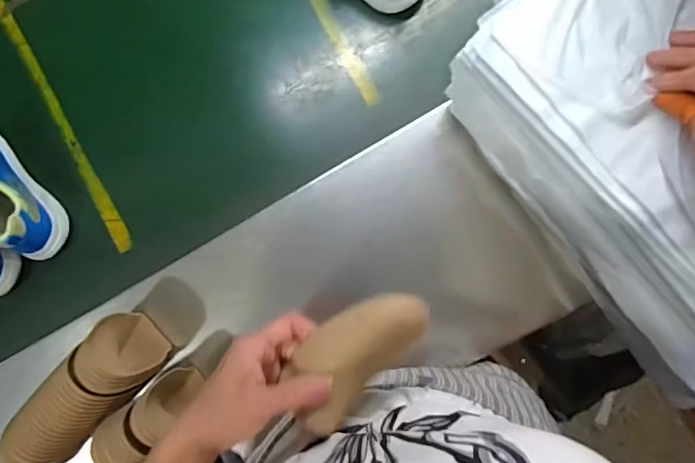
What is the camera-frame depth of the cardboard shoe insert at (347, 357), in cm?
37.4
